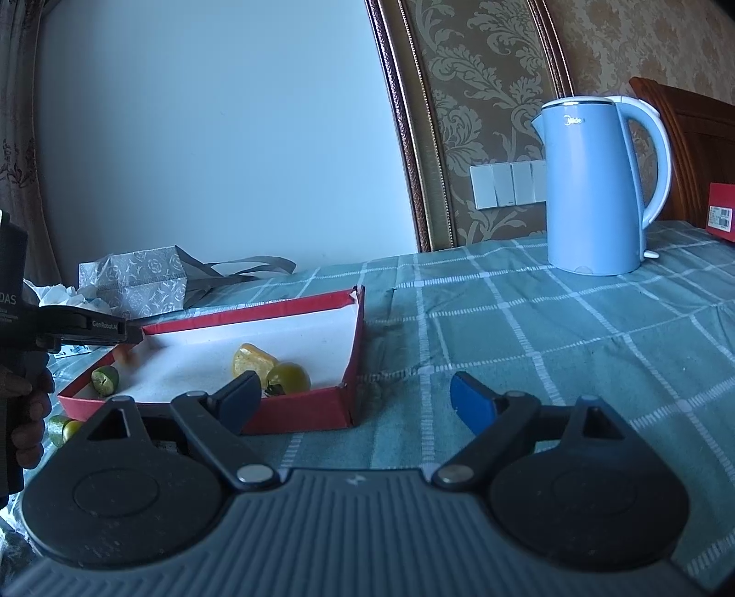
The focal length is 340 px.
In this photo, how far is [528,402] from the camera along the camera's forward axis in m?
0.082

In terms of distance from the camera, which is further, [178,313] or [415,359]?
[178,313]

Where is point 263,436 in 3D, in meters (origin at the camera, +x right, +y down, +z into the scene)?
(-0.065, 0.103, 0.224)

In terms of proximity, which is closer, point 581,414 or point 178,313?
point 581,414

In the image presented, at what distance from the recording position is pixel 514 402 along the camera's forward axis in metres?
0.083

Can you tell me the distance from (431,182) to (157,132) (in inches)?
29.30

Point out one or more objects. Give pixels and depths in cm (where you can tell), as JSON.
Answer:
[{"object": "yellow fruit", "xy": [252, 361], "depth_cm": 28.8}, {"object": "small brown round fruit", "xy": [123, 353], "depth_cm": 36.9}, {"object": "yellow-green round fruit", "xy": [289, 377], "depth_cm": 24.0}, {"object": "blue kettle", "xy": [597, 183], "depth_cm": 33.4}, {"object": "green lime", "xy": [67, 429]}, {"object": "cut green fruit", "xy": [104, 380], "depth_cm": 30.0}]

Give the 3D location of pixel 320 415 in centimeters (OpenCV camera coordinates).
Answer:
(-2.2, 8.0, 21.2)

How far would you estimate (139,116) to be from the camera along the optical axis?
747mm

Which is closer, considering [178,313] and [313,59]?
[178,313]

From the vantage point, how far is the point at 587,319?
0.897 ft

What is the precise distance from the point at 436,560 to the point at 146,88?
110.8 centimetres

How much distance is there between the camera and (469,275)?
45.1cm

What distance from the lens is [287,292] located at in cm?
55.2

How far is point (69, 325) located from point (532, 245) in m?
0.617

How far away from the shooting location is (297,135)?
0.731 m

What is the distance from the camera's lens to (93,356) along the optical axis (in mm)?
438

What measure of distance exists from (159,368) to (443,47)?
75.1 centimetres
